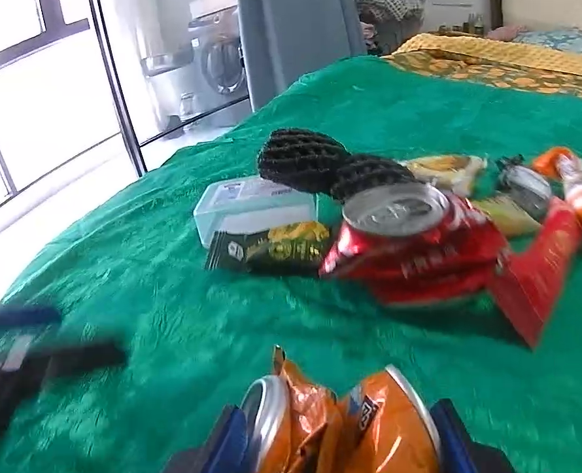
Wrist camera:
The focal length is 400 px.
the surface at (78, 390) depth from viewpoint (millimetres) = 201
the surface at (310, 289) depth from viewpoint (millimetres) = 236
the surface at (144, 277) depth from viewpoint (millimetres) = 293
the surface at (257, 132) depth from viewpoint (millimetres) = 579
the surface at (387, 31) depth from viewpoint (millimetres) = 2137
